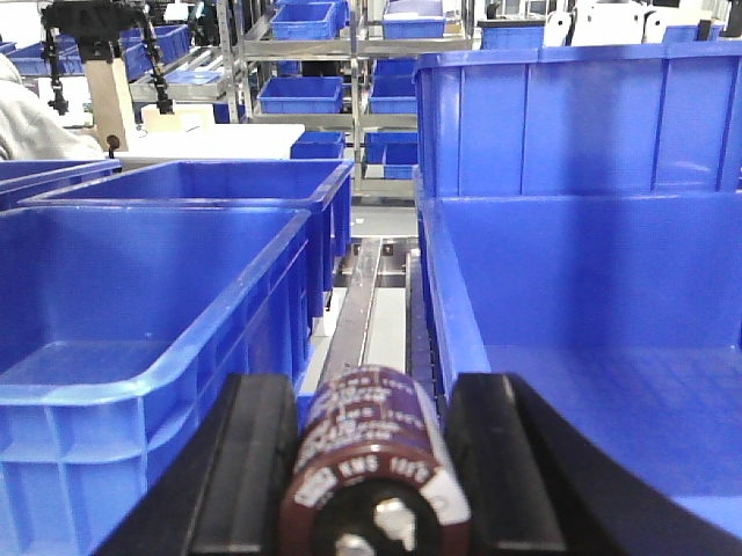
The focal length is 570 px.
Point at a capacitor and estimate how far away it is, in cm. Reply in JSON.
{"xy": [377, 475], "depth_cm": 8.8}
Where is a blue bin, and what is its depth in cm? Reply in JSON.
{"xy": [580, 301], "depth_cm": 58.6}
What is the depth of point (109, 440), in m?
0.232
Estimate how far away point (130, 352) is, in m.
0.625
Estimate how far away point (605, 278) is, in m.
0.576
